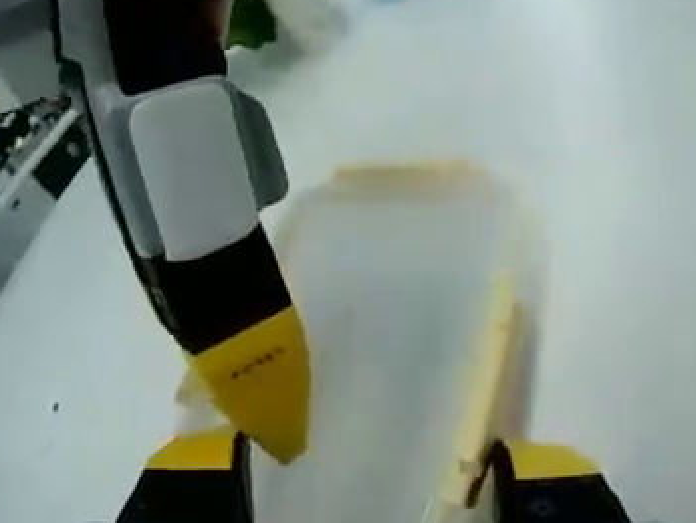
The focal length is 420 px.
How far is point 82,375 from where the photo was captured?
34.3 cm

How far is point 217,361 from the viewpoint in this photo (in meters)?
0.093

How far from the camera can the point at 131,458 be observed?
24.9 cm

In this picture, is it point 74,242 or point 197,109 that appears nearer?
point 197,109

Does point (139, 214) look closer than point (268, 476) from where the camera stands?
Yes

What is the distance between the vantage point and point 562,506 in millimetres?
66

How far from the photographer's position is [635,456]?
0.124m

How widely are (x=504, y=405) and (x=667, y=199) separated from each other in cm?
14.1

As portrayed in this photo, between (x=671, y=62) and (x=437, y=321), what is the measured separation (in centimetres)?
27.1

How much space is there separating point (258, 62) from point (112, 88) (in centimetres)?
63.9

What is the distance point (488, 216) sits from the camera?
23.1 centimetres

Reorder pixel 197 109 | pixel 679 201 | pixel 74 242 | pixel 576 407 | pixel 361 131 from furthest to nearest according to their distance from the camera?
1. pixel 74 242
2. pixel 361 131
3. pixel 679 201
4. pixel 576 407
5. pixel 197 109

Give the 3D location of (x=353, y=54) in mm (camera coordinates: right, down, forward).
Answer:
(5, -247, 460)

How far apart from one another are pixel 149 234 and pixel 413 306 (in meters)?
0.163

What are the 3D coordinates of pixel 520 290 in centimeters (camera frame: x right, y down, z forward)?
(8.5, 1.5, 19.5)

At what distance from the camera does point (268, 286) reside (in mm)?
92

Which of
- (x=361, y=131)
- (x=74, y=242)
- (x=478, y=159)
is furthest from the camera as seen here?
(x=74, y=242)

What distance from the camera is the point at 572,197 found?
210 millimetres

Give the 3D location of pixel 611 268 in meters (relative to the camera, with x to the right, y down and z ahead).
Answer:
(0.127, 0.005, 0.175)

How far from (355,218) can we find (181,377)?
0.543 feet

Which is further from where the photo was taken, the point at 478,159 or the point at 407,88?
the point at 407,88

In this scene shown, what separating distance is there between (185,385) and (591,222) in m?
0.271

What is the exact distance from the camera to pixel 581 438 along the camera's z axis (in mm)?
141
